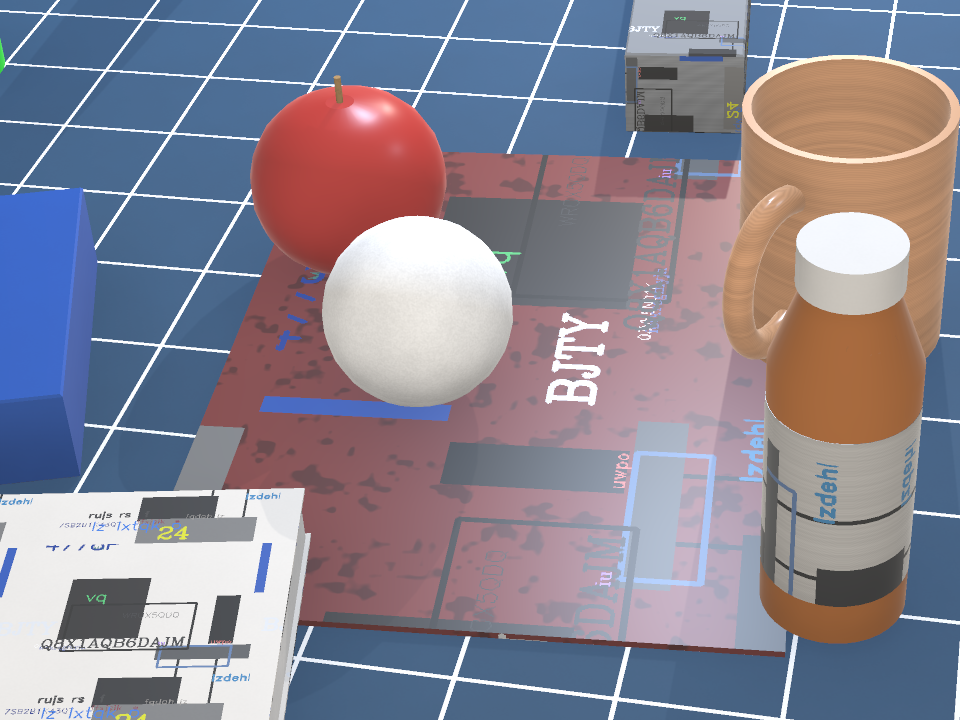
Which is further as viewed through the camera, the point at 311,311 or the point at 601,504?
the point at 311,311

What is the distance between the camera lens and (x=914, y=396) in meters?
0.57

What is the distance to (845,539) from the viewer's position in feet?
1.95

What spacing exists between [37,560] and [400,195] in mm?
195

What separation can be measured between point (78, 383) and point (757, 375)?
9.22 inches

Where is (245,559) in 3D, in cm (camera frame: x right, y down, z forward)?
(-7.1, 6.0, 63.4)

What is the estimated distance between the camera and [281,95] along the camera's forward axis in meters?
0.91

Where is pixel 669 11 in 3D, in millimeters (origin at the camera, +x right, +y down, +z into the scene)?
(79, -144, 870)

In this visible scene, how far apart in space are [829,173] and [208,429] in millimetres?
226

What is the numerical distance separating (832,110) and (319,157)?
18.1 centimetres

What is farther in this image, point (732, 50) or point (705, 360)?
point (732, 50)

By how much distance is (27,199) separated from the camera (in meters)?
0.78

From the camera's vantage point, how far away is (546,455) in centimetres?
69.7

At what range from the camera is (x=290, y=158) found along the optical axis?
0.75m

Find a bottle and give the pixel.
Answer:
[841, 435]

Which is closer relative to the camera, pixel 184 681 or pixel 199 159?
pixel 184 681

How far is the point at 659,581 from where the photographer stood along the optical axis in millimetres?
645

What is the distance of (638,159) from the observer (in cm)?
84.3
